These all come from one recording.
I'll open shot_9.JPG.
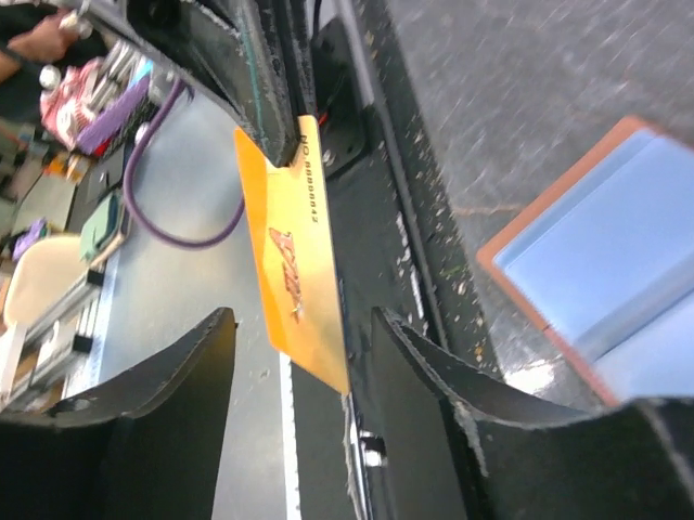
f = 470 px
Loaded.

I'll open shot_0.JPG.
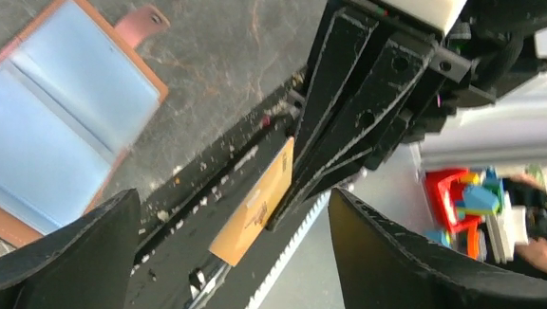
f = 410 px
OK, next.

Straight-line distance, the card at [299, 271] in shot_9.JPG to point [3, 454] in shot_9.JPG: 11.2 cm.
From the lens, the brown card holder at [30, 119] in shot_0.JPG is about 23.5 cm away.
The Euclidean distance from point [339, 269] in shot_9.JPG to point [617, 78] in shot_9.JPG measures 20.4 cm.
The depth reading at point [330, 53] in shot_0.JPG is 21.5 cm.
